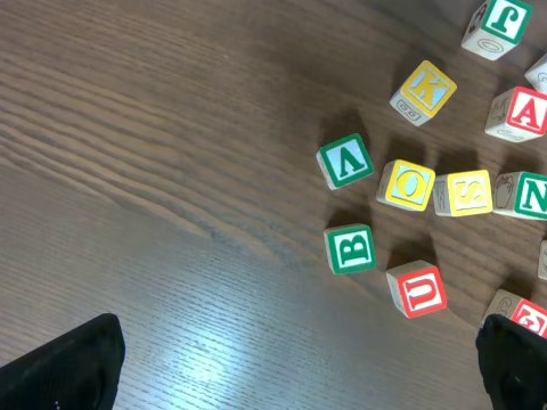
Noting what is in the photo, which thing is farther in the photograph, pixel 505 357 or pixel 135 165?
pixel 135 165

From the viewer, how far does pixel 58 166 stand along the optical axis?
0.293m

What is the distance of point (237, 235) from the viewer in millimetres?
286

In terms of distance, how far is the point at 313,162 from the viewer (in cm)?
28.4

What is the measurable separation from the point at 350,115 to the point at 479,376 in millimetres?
227

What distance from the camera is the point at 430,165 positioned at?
0.916 feet

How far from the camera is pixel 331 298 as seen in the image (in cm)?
28.3

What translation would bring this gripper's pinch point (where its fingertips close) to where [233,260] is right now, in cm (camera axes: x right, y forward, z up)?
(-3.6, 19.1, -0.8)

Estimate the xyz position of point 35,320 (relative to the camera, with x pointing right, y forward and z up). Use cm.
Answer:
(-18.1, 29.3, -8.9)

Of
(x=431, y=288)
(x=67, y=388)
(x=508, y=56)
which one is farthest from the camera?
(x=508, y=56)

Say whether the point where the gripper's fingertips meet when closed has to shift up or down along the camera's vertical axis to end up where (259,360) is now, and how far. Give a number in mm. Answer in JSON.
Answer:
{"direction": "down", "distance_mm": 86}

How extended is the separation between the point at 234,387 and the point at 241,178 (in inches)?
6.35

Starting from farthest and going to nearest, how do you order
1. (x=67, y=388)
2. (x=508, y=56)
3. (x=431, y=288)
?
(x=508, y=56)
(x=431, y=288)
(x=67, y=388)

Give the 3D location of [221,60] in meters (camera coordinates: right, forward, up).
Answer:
(-0.039, 0.287, 0.111)

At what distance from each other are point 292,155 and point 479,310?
0.189m

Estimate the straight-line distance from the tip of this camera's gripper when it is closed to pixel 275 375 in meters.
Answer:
0.213

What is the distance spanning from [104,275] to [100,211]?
49 millimetres

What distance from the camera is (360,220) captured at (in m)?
0.282

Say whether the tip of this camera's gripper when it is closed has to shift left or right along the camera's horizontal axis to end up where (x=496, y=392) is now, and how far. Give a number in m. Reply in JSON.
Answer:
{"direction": "right", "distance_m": 0.048}

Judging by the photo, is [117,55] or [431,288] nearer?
[431,288]

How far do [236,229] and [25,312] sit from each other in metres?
0.174

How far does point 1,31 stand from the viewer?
29.5 centimetres

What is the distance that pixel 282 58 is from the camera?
0.935 feet

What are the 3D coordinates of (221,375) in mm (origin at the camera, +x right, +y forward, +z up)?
(-40, 287, -131)

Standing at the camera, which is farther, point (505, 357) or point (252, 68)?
point (252, 68)

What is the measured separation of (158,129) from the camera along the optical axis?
28.9 cm

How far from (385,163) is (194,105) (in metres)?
0.154
